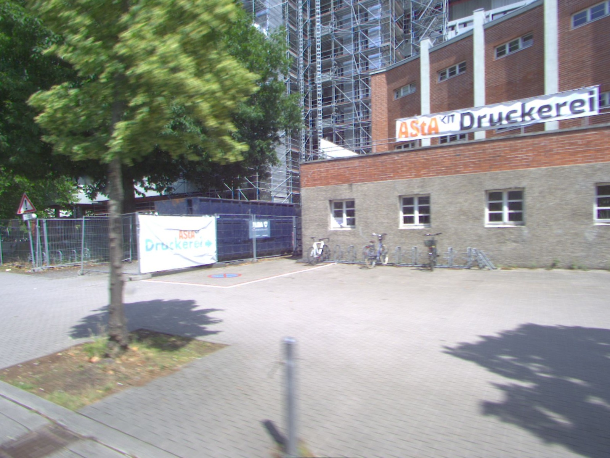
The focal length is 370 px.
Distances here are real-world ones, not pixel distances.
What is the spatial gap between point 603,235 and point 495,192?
3179mm

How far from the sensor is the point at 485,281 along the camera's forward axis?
30.9 ft

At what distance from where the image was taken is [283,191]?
35369 millimetres

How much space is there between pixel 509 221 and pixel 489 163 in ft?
6.40

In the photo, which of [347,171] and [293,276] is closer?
[293,276]

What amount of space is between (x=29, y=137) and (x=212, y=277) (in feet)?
31.1

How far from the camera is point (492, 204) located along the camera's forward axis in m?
12.4

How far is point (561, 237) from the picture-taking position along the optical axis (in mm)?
11071

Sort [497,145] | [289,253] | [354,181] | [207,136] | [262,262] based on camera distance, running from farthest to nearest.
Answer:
[289,253] > [262,262] > [354,181] > [497,145] > [207,136]

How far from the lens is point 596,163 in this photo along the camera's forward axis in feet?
34.9

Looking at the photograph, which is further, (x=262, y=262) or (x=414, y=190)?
(x=262, y=262)

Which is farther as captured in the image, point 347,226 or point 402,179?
point 347,226

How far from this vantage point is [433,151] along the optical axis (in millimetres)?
13103

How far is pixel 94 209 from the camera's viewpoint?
57.7 m

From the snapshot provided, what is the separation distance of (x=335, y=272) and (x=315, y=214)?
4202 millimetres

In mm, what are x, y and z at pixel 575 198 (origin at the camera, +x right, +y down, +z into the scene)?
(8058, -870, 10896)

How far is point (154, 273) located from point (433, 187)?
403 inches

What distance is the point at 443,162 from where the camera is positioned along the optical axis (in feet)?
42.3

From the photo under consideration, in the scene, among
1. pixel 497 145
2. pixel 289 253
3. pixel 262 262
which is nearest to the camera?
pixel 497 145

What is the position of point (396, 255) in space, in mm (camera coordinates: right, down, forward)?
(3267, 927, 13187)

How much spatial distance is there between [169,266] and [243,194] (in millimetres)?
20683

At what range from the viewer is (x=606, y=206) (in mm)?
10685

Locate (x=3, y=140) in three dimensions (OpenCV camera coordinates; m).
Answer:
(-11.15, -3.14, 14.34)
